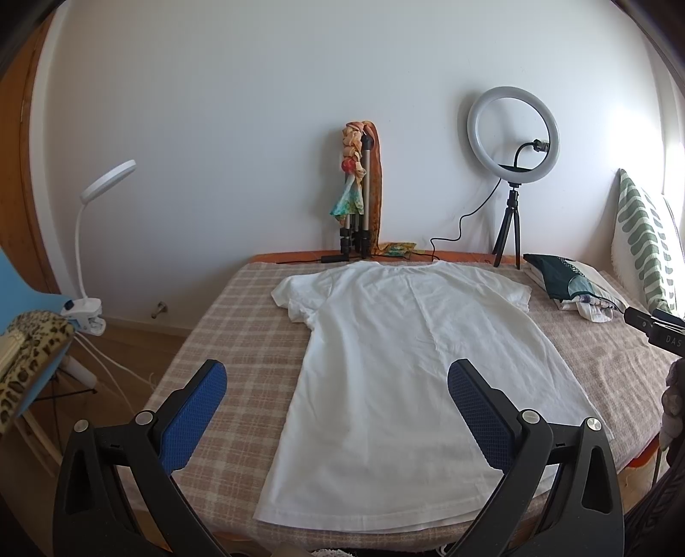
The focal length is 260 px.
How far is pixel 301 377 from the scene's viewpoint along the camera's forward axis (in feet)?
1.044

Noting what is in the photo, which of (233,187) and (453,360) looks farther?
(233,187)

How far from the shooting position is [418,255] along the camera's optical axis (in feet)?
2.183

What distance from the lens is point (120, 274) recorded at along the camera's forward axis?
81.9 cm

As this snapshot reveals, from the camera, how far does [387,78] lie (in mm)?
481

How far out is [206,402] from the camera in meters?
0.084

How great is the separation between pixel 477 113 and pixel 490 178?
18.6 centimetres

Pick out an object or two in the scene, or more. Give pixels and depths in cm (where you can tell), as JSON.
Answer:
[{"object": "white T-shirt", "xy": [411, 364], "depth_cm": 33.4}, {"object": "folded tripod", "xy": [367, 189], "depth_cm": 58.1}, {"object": "bed", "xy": [240, 326], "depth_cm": 43.8}, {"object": "white clip lamp", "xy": [85, 313]}]

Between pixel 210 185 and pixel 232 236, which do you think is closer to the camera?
pixel 210 185

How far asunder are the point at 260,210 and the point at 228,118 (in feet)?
0.908

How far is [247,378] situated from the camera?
0.331m

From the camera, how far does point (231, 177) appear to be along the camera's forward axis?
0.629 meters

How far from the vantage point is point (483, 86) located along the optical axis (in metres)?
0.454

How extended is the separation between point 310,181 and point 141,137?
583 mm

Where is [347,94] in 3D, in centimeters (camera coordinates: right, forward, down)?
(2.4, 51.0, -45.3)

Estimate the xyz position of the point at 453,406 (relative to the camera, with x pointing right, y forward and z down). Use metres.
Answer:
(0.136, 0.266, 0.144)

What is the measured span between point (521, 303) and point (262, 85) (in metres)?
0.776

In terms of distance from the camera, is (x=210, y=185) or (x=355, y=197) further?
(x=210, y=185)
